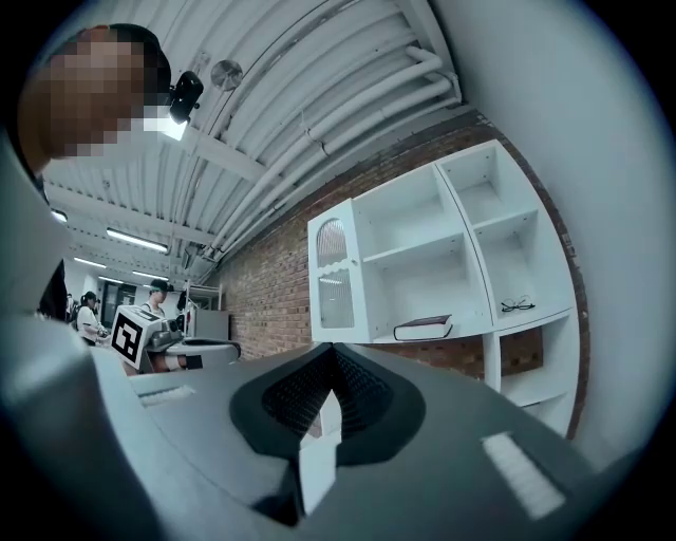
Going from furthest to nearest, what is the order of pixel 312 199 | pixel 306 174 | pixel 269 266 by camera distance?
pixel 269 266 → pixel 312 199 → pixel 306 174

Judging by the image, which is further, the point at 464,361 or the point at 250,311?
the point at 250,311

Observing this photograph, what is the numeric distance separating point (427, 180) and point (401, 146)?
0.61 meters

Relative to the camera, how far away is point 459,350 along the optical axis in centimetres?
54.7

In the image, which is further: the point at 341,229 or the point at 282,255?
the point at 282,255

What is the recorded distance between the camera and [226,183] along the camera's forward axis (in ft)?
5.11

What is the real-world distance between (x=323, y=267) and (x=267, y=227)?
151.9 centimetres

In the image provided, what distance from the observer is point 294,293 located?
4.363 ft

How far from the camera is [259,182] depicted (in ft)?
4.06

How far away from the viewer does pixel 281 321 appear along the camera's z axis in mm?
1365

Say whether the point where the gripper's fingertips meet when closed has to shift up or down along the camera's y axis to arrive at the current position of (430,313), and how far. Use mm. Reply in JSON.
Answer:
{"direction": "down", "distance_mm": 148}

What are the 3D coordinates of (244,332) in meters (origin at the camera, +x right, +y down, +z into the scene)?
(-1.210, 0.828, 1.821)

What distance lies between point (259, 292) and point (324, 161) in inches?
59.19

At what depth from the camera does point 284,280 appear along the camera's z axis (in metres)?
1.45

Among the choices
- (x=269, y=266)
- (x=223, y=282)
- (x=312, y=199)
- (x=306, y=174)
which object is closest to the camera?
(x=306, y=174)

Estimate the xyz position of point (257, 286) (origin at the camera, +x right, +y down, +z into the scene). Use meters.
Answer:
(-0.956, 0.218, 1.771)

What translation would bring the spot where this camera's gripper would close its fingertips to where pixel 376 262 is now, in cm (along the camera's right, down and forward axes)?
(17.1, -7.8, 55.8)

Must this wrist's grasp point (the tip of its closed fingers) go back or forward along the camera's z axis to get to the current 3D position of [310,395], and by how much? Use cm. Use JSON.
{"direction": "back", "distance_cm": 3.2}

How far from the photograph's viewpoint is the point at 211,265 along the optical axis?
3.08 m

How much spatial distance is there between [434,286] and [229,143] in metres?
2.00

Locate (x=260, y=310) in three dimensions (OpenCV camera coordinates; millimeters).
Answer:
(-855, 459, 1633)

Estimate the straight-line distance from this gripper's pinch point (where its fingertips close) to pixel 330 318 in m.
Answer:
0.60

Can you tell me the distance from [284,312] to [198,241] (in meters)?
2.53

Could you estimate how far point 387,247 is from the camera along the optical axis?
2.707 feet

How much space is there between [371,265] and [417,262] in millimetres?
230

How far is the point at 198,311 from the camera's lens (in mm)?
1766

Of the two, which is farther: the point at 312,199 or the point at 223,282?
the point at 223,282
